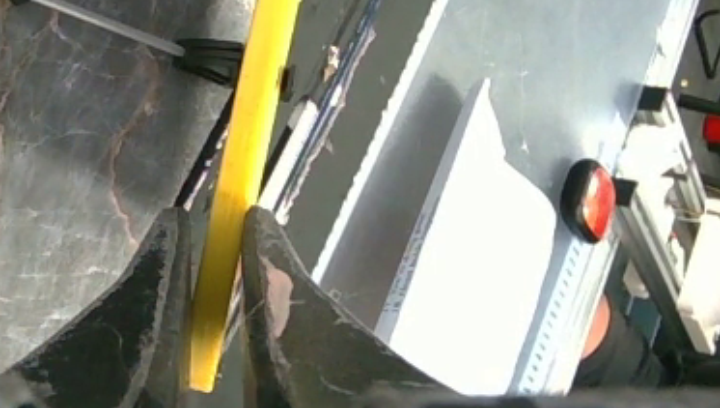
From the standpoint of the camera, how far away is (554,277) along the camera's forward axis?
77.2cm

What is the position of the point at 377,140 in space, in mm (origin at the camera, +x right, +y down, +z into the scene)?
(9, -41, 539)

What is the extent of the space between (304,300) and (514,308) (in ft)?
1.987

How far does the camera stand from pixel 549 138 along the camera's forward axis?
750 mm

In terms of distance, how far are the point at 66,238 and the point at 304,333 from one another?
0.961 ft

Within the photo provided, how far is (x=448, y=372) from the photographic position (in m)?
0.608

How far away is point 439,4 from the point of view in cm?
57.1

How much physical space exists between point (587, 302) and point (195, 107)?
54.5 centimetres

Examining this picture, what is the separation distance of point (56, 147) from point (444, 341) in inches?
13.07

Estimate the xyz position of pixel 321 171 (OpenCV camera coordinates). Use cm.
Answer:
(-2.4, -2.0, 49.6)

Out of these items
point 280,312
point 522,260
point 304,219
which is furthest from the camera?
point 522,260

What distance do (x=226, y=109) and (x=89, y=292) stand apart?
0.382ft

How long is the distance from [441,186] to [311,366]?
472mm

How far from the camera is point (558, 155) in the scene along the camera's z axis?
2.546ft

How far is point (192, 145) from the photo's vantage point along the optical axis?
41.0 centimetres

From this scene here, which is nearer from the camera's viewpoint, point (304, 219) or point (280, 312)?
point (280, 312)

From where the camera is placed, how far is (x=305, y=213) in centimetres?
49.1

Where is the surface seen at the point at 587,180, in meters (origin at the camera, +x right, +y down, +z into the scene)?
(0.195, -0.022, 0.772)

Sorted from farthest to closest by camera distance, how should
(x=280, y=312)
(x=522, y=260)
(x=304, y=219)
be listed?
(x=522, y=260)
(x=304, y=219)
(x=280, y=312)

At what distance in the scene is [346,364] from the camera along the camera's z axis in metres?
0.085

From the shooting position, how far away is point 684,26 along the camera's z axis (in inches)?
39.59

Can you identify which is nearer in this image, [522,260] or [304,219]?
[304,219]
